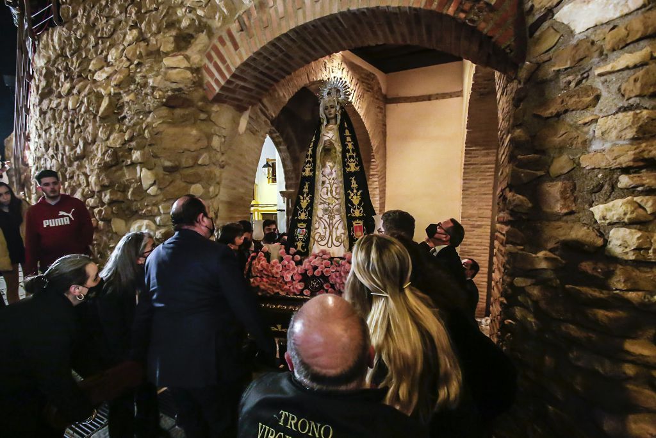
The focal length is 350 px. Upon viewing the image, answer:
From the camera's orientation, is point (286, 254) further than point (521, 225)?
Yes

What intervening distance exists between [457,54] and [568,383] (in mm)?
2498

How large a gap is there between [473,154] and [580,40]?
409 cm

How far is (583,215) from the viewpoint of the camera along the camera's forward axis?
79.2 inches

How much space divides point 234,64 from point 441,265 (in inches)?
109

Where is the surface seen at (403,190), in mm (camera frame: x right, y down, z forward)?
(1752, -656, 8219)

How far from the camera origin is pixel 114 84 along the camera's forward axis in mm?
3811

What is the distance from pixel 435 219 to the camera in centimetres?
796

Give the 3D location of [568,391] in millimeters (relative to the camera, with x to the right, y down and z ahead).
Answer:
(1376, 986, 2020)

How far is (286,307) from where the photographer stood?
110 inches

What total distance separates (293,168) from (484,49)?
6.07 meters

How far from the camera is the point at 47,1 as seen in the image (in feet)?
15.0

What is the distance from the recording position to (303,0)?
9.85ft

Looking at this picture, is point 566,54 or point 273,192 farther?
point 273,192

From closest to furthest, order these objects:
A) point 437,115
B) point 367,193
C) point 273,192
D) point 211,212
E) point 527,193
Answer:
1. point 527,193
2. point 367,193
3. point 211,212
4. point 437,115
5. point 273,192

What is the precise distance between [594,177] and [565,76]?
0.63 m

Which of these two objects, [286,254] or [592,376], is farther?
[286,254]

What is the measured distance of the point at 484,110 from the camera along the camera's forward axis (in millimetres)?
5504

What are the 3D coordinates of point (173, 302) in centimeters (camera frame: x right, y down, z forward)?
(-84, 45, 191)

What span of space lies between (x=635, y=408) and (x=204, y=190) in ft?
12.0

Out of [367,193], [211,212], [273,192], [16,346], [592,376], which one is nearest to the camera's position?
[16,346]

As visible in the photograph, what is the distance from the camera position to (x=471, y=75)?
5141mm

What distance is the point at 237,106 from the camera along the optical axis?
12.9ft
